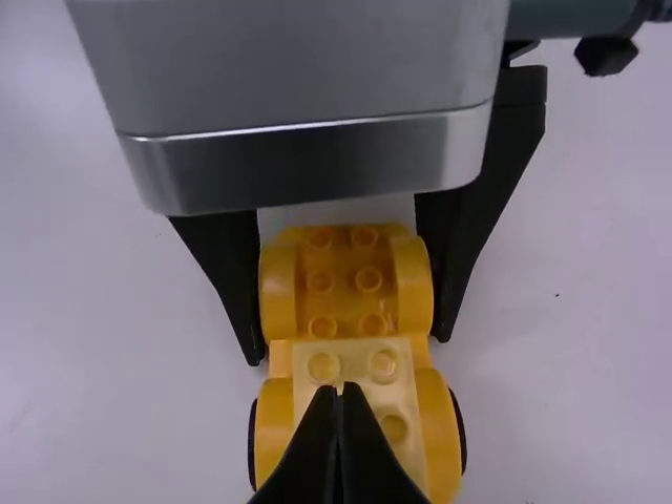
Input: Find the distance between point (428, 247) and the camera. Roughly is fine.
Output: 142 mm
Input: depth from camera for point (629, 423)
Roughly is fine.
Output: 138 mm
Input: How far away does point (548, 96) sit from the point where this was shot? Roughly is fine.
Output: 210 mm
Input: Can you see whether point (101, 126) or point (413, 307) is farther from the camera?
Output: point (101, 126)
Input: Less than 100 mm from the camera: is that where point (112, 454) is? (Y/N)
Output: N
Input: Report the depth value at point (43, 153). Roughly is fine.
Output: 198 mm
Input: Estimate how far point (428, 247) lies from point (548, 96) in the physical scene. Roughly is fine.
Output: 130 mm
